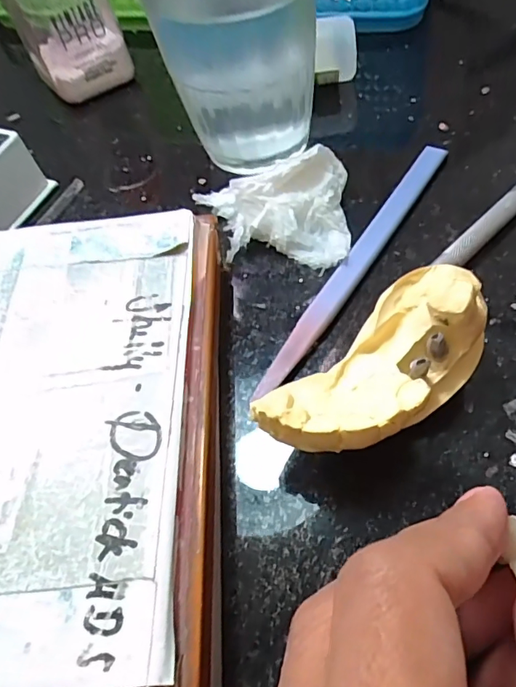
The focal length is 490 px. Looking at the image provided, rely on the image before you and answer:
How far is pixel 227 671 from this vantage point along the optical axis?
10.5 centimetres

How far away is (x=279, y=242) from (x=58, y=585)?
131mm

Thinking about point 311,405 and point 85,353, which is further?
point 85,353

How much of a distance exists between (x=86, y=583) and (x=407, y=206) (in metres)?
0.165

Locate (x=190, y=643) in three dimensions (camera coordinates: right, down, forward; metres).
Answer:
(-0.014, 0.062, 0.095)

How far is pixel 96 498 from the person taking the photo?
0.373 ft

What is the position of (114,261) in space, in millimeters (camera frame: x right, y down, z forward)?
(-44, -24, 168)

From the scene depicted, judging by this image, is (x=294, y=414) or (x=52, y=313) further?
(x=52, y=313)

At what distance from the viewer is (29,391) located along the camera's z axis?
13.8 cm

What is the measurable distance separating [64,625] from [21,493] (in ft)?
0.113

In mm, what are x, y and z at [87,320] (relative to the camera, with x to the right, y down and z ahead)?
(-48, -5, 153)

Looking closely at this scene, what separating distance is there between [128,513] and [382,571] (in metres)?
0.064

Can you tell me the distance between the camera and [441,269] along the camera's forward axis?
13.5cm

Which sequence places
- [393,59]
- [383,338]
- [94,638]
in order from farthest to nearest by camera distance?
[393,59], [383,338], [94,638]

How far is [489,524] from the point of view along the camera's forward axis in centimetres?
8.3

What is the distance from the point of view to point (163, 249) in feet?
0.547

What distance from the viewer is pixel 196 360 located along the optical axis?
0.473ft

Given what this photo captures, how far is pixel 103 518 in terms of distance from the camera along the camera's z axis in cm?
11.0

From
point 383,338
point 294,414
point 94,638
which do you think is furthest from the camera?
point 383,338

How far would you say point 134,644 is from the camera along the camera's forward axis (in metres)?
0.091

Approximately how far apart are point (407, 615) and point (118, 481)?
0.077 metres

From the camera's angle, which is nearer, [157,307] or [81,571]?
[81,571]
